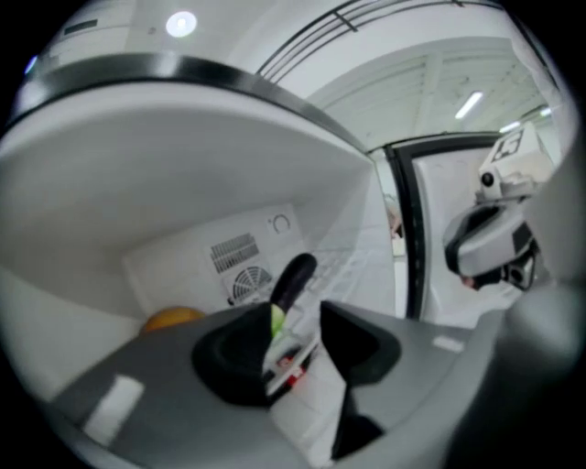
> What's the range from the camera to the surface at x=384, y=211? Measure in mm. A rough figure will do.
Approx. 214 mm
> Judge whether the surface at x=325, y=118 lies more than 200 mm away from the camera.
Nope
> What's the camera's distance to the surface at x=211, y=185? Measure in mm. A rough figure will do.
Approx. 85 mm
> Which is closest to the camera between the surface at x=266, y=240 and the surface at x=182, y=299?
The surface at x=182, y=299
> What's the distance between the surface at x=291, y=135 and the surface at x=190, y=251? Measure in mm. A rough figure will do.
Approx. 212 mm
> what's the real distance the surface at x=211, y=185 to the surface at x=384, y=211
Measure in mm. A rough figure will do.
Approx. 250 mm
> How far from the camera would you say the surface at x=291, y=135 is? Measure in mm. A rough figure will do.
Approx. 62 mm
